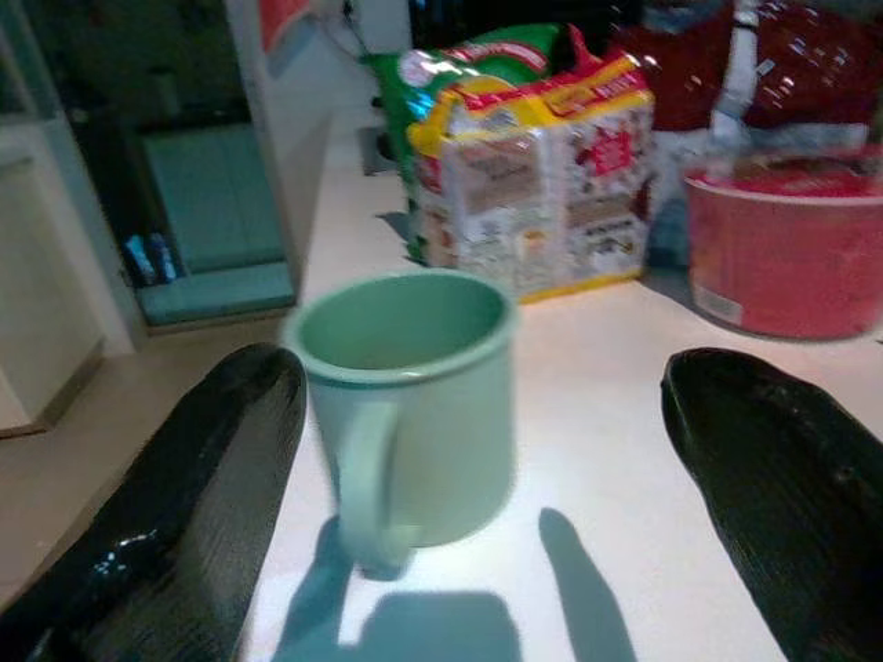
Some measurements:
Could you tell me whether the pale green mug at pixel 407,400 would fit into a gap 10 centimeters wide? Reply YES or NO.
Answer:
YES
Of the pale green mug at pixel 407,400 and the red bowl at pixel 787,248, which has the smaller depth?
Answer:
pale green mug
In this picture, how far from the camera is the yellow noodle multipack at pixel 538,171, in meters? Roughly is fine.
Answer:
0.32
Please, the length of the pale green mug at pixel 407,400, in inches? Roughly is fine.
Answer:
4
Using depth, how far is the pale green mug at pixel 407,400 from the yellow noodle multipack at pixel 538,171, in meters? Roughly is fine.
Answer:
0.20
